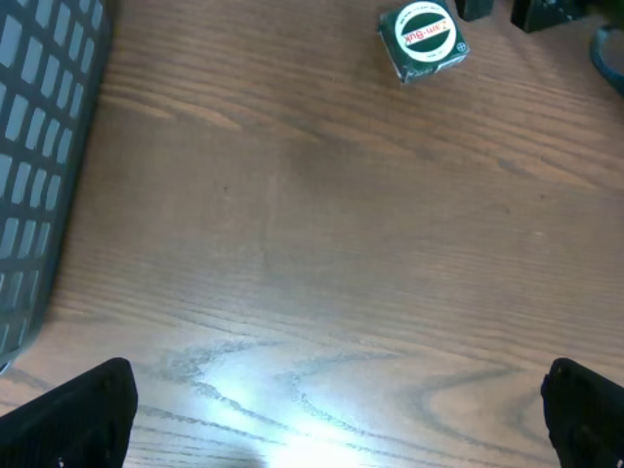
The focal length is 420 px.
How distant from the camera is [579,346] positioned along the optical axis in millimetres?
383

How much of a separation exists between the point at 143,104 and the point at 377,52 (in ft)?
0.726

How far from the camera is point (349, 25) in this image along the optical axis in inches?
15.72

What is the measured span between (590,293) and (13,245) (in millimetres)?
477

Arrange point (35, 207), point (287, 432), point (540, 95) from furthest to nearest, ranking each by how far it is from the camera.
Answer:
point (540, 95) → point (287, 432) → point (35, 207)

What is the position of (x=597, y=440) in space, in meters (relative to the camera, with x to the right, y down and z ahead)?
(0.053, 0.038, 0.075)

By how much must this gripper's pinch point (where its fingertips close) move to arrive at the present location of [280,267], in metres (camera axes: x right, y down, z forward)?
(-0.033, -0.004, 0.287)

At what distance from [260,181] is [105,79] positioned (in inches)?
6.53

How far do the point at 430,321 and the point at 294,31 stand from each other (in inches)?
11.76

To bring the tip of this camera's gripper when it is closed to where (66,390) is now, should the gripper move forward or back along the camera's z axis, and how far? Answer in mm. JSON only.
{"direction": "back", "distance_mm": 17}

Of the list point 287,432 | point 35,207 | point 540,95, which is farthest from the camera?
point 540,95

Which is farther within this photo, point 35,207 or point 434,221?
point 434,221

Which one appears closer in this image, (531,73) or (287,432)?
(287,432)

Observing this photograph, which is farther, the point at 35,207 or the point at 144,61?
the point at 144,61

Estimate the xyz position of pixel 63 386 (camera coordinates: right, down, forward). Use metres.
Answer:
(-0.046, 0.028, 0.080)

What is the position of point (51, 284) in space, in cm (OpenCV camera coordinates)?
(-21.9, 4.2, 36.7)

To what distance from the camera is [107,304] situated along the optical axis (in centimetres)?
37.6

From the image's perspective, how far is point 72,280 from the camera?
376 millimetres

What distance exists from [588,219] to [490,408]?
8.03 inches

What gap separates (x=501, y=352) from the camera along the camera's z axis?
1.250ft

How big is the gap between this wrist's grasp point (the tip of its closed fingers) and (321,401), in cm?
30.2

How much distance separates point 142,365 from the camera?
14.70 inches

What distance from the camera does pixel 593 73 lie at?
0.402 metres

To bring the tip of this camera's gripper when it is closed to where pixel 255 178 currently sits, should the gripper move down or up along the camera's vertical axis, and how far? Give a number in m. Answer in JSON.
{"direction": "up", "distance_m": 0.084}

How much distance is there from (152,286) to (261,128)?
0.562ft

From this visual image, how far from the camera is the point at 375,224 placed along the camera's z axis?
38.6 centimetres

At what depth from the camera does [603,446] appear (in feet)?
0.241
